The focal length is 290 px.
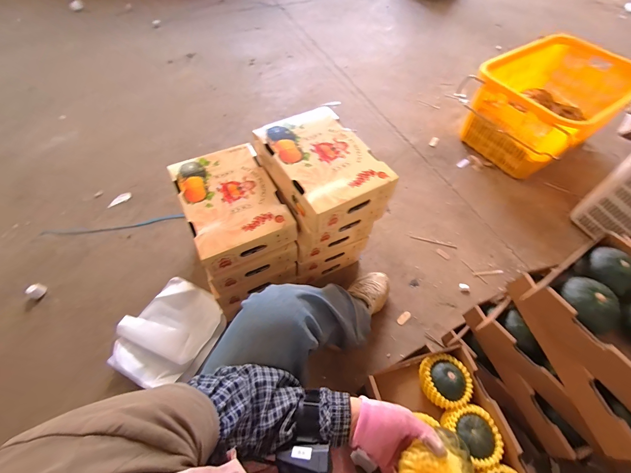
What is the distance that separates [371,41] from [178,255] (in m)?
1.564

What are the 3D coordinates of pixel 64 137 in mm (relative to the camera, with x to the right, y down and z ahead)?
(-885, -347, 1022)

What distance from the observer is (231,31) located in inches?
66.69

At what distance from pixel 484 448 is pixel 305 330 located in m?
0.398

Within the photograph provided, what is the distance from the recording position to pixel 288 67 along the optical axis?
150.3 centimetres

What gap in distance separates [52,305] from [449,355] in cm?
97.9

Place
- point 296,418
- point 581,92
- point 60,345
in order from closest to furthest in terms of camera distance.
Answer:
point 296,418, point 60,345, point 581,92

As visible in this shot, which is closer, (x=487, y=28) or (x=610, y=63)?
(x=610, y=63)

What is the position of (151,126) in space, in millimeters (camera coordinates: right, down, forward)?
(-641, -432, 1134)

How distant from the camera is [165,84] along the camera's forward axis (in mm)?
1492

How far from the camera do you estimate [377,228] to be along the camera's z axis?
97.9 cm

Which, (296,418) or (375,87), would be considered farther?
(375,87)

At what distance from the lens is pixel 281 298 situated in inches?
17.99

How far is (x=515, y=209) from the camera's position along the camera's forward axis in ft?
3.524

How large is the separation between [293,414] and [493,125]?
1.196 metres

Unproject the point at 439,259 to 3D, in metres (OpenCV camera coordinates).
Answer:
(0.403, 0.076, 0.946)

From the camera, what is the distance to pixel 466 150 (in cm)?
121.6

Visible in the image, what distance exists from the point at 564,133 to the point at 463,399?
891 millimetres

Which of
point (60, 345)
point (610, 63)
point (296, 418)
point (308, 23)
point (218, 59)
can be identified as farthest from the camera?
point (308, 23)

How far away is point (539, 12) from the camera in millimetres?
1912

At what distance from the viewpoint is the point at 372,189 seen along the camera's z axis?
635 millimetres

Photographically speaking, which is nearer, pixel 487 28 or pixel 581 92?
pixel 581 92

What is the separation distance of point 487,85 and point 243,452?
127.2cm
